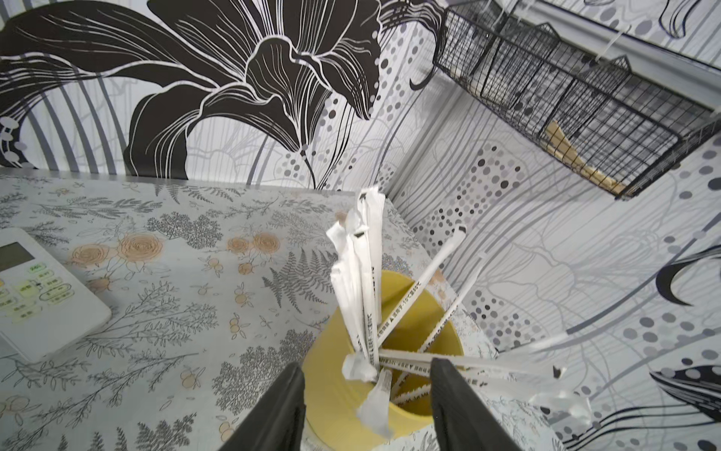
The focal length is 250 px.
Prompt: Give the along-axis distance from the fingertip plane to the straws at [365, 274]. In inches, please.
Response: 2.5 inches

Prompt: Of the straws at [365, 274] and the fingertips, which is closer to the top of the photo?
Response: the straws at [365, 274]

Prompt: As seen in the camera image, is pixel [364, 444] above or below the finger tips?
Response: below

